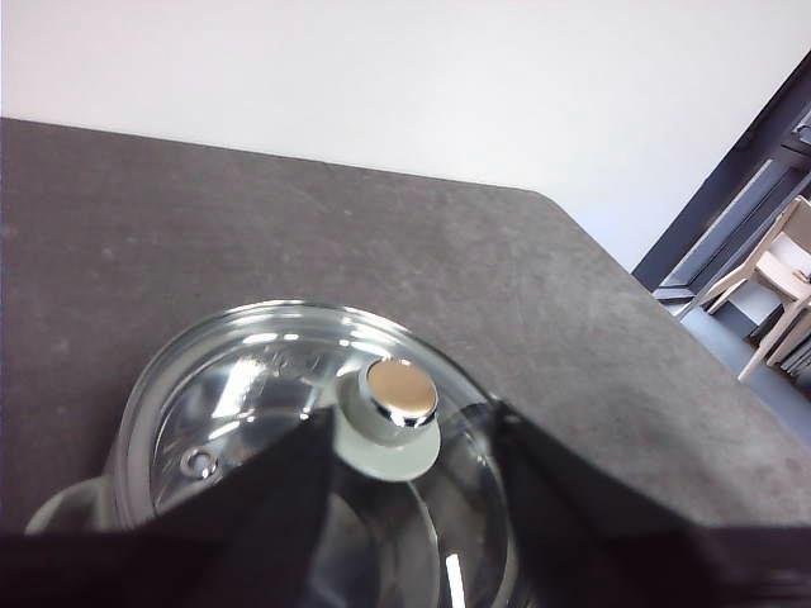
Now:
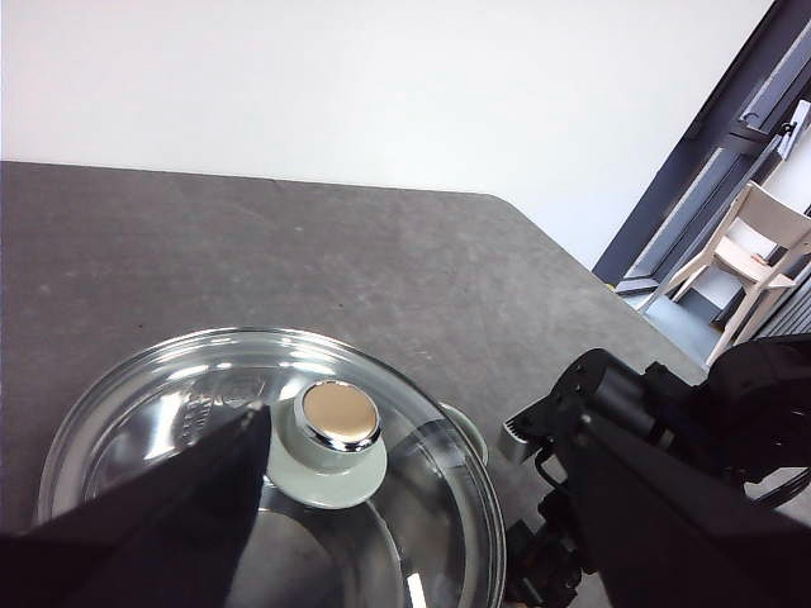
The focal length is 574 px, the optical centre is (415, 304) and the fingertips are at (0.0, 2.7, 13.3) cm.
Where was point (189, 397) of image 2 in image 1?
[252, 364]
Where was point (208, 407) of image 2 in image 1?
[266, 376]
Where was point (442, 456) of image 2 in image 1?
[486, 444]
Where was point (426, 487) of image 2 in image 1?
[466, 474]
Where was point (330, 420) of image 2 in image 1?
[392, 395]
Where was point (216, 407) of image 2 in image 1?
[272, 377]
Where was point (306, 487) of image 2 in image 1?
[363, 457]
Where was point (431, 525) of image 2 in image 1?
[468, 512]
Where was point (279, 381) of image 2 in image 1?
[336, 359]
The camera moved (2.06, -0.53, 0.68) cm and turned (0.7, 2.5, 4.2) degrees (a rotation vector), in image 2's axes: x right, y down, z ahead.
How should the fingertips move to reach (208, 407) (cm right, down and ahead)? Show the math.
Match in image 1: (266, 376)
Lens distortion: small
Without the rotation = (266, 376) rotated by (-0.7, -2.5, -4.2) degrees = (245, 396)
Shift in x = 245 − 208 = 37 px
Pixels from centre = 245 − 415 = -170 px
Depth = (focal length × move right − pixels from centre × move ahead) / shift = (574 × 2.06 − (-170) × 0.68) / 37 = (1182.44 − (-115.6)) / 37 = 1298.04 / 37 = 35.1 cm
Right of the camera = (x − centre x) × depth / focal length = (208 − 415) × 35.1 / 574 = -12.7 cm
Down from the camera = (y − centre y) × depth / focal length = (407 − 304) × 35.1 / 574 = 6.3 cm
Offset = (right, down, depth) − fingertips = (-12.7, 6.3, 35.1) − (0.0, 2.7, 13.3) = (-12.7, 3.6, 21.8) cm
Between the fingers? no
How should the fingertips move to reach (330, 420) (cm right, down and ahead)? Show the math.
Match in image 1: (392, 395)
Lens distortion: small
Without the rotation = (392, 395) rotated by (-0.7, -2.5, -4.2) degrees = (374, 405)
Shift in x = 374 − 330 = 44 px
Pixels from centre = 374 − 415 = -41 px
Depth = (focal length × move right − pixels from centre × move ahead) / shift = (574 × 2.06 − (-41) × 0.68) / 44 = (1182.44 − (-27.88)) / 44 = 1210.32 / 44 = 27.5 cm
Right of the camera = (x − centre x) × depth / focal length = (330 − 415) × 27.5 / 574 = -4.1 cm
Down from the camera = (y − centre y) × depth / focal length = (420 − 304) × 27.5 / 574 = 5.6 cm
Offset = (right, down, depth) − fingertips = (-4.1, 5.6, 27.5) − (0.0, 2.7, 13.3) = (-4.1, 2.9, 14.2) cm
Between the fingers? no
